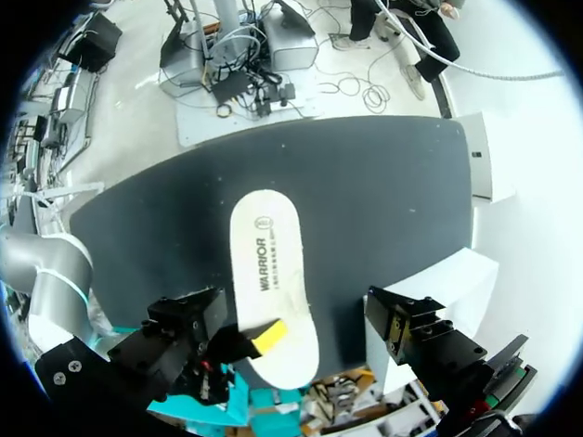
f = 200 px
Please determine how far apart the point at (292, 186) and the insole at (269, 273) are. [inches] Around 8in.
Need depth of the insole at (269, 273) from the camera. [inches] Around 7in.
Tell me whether the point at (387, 236) is closer to the camera than the point at (183, 89). Return a boolean. True
Estimate the camera's range to the point at (448, 289). [inches] Around 12in.
is the camera less than 20in away from the point at (161, 174)
Return a boolean. True
